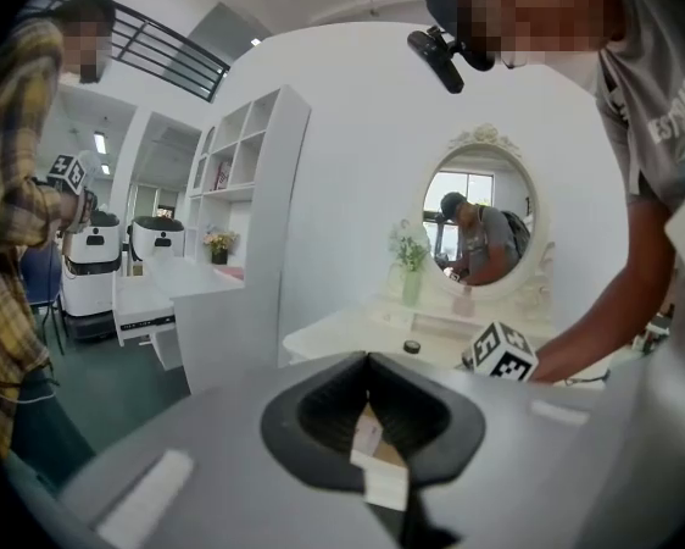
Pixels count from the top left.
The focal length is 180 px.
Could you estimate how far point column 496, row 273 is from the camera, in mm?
~575 millimetres
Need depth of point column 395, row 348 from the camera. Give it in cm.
~50.9 centimetres
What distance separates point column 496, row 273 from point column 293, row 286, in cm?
~101.5 centimetres
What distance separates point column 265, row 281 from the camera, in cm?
~100.4 centimetres
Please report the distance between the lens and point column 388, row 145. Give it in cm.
~73.6 centimetres
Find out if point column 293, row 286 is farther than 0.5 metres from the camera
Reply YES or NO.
YES
